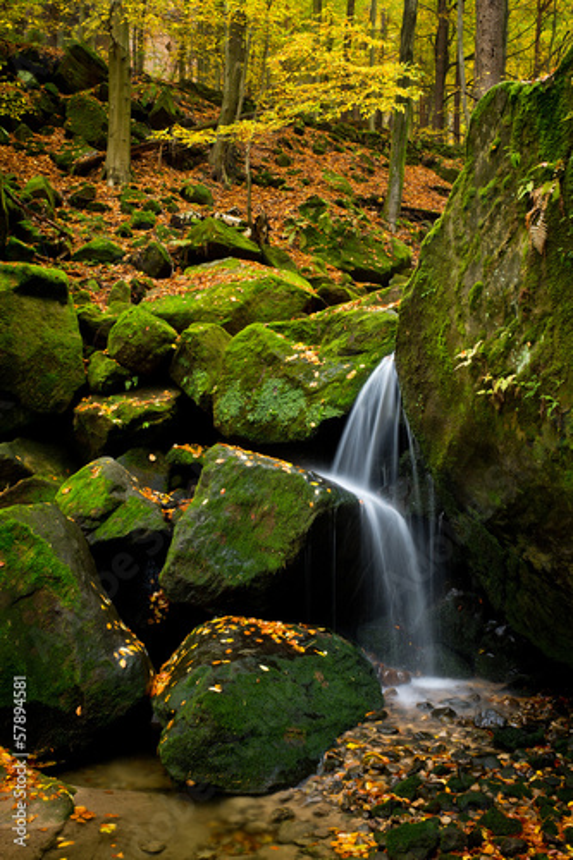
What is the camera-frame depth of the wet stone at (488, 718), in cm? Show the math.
Edges: (474, 720), (506, 720)
Actual span parallel to the image plane ≈ 27.6 cm
Span in the image = 506 − 474 = 32 px
Focal length ≈ 560 px
Depth = focal length × actual span / span in the image = 560 × 27.6 / 32 = 483.0 cm
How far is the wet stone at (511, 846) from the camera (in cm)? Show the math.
Edges: (499, 847), (527, 847)
Actual span parallel to the image plane ≈ 16.3 cm
Span in the image = 527 − 499 = 28 px
Depth = focal length × actual span / span in the image = 560 × 16.3 / 28 = 326.0 cm
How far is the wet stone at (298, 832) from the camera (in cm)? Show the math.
Edges: (277, 831), (314, 834)
Actual span parallel to the image plane ≈ 24.6 cm
Span in the image = √((314 − 277)² + (834 − 831)²) = 37 px
Depth = focal length × actual span / span in the image = 560 × 24.6 / 37 = 372.3 cm
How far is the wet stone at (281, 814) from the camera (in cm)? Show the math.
Edges: (270, 821), (295, 814)
Actual span parallel to the image plane ≈ 17.7 cm
Span in the image = √((295 − 270)² + (821 − 814)²) = 26 px
Depth = focal length × actual span / span in the image = 560 × 17.7 / 26 = 381.2 cm
